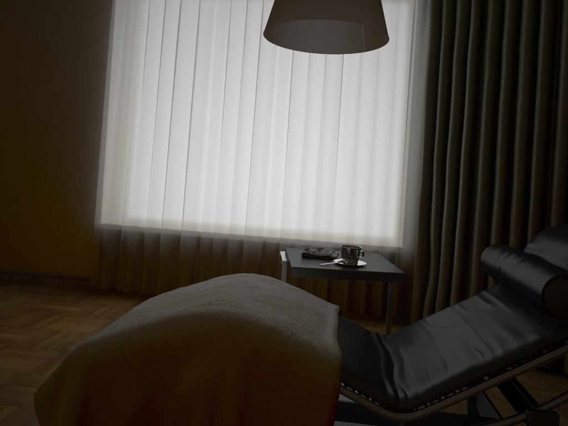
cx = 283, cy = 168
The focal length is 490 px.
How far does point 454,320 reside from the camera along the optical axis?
1.72m

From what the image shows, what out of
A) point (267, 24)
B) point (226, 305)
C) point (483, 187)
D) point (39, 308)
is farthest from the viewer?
point (39, 308)

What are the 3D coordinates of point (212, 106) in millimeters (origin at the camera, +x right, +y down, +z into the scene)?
(-475, -414, 3266)

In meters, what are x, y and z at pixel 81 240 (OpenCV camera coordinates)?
(-1.43, 0.50, 3.45)

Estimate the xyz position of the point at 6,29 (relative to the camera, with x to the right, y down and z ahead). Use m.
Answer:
(-1.99, -1.01, 3.52)

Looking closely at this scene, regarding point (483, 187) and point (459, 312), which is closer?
point (459, 312)

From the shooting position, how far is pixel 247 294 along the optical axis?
63.4 inches

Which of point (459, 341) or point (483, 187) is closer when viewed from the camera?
point (459, 341)

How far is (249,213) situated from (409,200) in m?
1.04

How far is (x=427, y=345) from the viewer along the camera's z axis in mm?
1632

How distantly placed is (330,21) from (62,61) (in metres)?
2.33

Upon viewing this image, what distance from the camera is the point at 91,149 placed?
11.3 feet

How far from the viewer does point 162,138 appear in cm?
331

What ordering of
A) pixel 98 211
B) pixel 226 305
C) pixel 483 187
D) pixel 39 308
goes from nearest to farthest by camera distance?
pixel 226 305 < pixel 483 187 < pixel 39 308 < pixel 98 211

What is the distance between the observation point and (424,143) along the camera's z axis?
9.88ft

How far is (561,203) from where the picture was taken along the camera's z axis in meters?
2.44

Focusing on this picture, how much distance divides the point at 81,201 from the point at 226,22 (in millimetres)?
1599

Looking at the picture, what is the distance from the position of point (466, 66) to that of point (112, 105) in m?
2.30

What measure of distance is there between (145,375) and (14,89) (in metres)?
2.86

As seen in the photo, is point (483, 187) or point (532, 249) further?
point (483, 187)

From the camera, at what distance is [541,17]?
2.53 m

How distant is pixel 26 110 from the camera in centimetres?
350

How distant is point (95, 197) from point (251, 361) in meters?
2.45
